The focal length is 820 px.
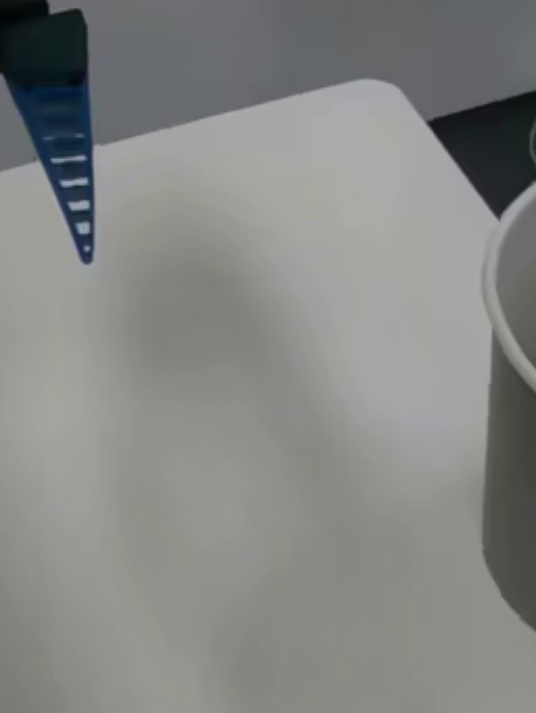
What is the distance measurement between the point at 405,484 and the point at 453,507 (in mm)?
36

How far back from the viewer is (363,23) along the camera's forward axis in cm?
189.0

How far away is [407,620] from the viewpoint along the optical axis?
0.501 meters

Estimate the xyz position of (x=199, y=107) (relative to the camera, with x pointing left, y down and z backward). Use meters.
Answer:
(0.155, -0.558, -1.893)

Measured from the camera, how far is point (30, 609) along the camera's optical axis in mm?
525

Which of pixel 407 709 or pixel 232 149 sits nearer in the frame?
pixel 407 709

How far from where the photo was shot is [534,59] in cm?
213.1

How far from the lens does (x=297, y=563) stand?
1.751ft

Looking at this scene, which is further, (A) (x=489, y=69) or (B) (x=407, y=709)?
(A) (x=489, y=69)

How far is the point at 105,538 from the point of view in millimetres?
557

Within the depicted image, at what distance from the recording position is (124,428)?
2.036 feet

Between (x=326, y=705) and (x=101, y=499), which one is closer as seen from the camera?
(x=326, y=705)

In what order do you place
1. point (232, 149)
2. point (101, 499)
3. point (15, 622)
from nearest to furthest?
point (15, 622), point (101, 499), point (232, 149)

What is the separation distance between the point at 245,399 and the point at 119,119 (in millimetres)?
1368

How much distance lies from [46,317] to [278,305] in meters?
0.199

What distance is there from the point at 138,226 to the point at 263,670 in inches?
17.47

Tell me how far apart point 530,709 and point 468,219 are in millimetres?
430

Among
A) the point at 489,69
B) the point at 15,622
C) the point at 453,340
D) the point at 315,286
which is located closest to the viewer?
the point at 15,622

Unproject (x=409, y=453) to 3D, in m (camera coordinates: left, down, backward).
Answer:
(-0.101, 0.070, -0.582)

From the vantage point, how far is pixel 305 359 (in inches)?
25.64

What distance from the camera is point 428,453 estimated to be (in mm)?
581

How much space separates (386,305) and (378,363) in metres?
0.063

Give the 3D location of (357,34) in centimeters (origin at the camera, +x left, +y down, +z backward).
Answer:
(-20.1, -72.2, -190.5)
